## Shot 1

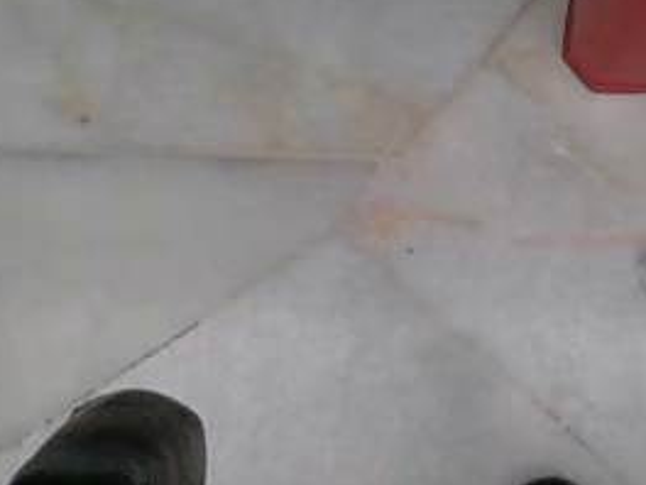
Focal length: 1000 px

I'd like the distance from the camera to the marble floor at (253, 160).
Roughly 69.3 centimeters.
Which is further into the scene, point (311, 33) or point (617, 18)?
Point (311, 33).
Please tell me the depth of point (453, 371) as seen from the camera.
Roughly 65.7 centimeters.
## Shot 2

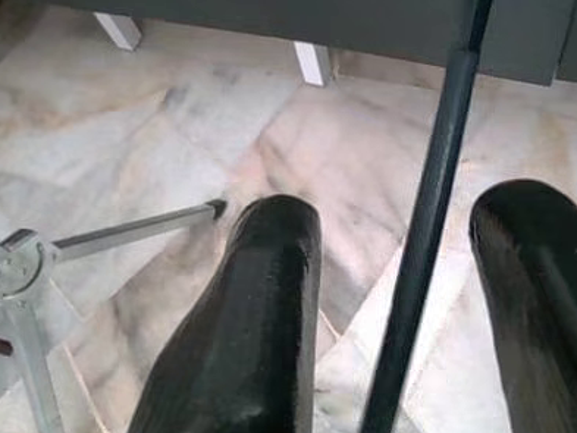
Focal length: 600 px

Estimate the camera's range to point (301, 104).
Roughly 101.6 centimeters.
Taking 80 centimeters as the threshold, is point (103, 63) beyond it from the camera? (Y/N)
Y.
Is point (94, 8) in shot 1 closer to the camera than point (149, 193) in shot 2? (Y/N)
Y.
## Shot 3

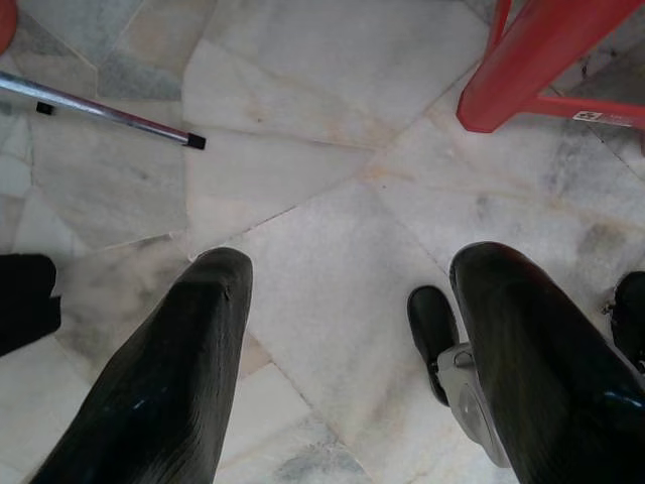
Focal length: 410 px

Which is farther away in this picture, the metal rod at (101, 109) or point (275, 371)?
Point (275, 371).
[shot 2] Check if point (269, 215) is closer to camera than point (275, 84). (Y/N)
Y.
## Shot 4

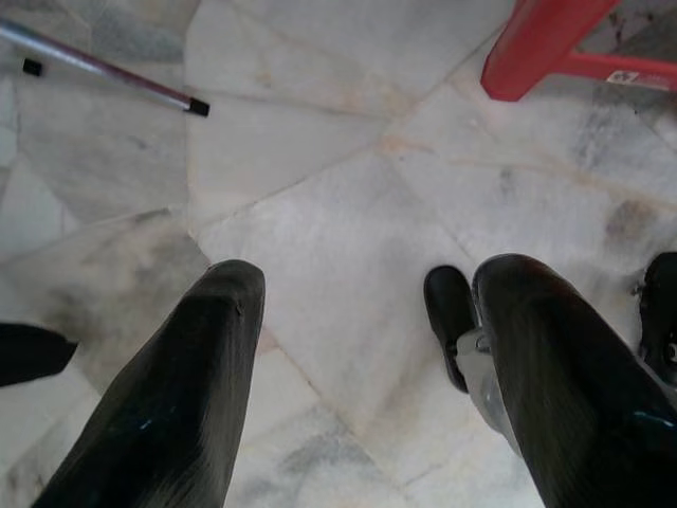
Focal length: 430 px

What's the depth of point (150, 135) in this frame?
Roughly 69.7 centimeters.
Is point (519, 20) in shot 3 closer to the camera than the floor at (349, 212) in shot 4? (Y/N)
Y.
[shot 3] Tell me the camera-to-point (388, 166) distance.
Roughly 67.4 centimeters.
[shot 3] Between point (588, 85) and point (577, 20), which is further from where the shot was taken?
Point (588, 85).
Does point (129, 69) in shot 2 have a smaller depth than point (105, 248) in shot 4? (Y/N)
N.
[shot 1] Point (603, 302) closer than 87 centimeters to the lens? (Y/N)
Y.
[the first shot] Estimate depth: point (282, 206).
Roughly 68.6 centimeters.
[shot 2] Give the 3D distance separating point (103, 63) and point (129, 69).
Roughly 5.9 centimeters.
